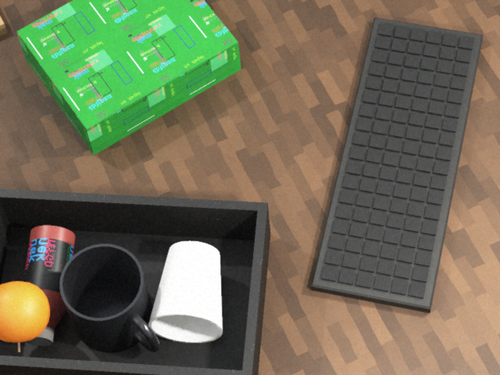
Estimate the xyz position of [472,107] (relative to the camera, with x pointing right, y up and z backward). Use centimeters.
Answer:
(25.6, 9.2, -162.7)

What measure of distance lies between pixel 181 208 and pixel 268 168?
14.3 centimetres

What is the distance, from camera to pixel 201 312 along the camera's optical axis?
4.728 ft

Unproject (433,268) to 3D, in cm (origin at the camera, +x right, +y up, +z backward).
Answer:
(19.7, -8.7, -151.7)

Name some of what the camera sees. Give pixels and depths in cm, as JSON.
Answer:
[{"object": "mug", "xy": [107, 294], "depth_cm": 153.1}, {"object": "box", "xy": [127, 61], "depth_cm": 161.3}]

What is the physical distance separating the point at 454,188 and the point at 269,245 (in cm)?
21.8

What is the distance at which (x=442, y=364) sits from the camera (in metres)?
1.480

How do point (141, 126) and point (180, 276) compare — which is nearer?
point (180, 276)

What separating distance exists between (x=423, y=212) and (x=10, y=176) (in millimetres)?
470

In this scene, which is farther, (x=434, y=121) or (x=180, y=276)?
(x=434, y=121)

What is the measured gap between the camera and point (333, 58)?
5.476 feet

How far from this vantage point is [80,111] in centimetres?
158.4

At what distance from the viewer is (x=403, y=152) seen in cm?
158.6

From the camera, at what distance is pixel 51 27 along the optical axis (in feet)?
5.383

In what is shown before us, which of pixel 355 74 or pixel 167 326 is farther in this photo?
pixel 355 74

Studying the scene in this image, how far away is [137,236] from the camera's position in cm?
156.7

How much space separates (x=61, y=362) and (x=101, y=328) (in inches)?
2.14

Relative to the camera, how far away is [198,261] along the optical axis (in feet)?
4.835
